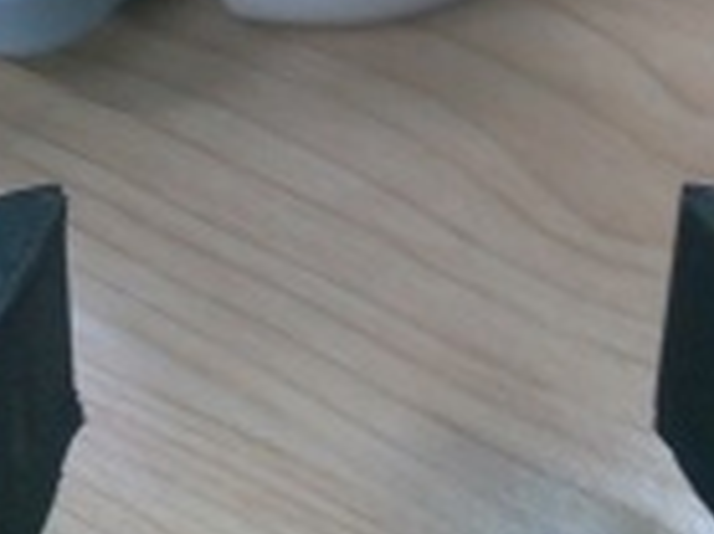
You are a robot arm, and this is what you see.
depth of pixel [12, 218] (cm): 9.6
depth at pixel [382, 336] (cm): 14.6
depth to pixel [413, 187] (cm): 15.9
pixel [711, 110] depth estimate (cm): 16.1
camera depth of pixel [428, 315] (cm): 14.7
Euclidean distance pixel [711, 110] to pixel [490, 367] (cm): 5.1
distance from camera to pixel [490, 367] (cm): 14.2
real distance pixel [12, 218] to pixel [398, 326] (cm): 6.3
